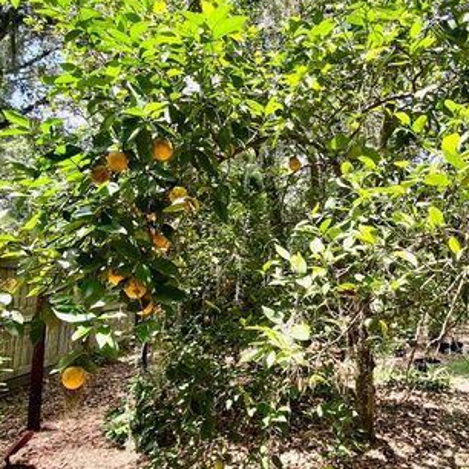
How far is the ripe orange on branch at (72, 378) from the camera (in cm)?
133.1
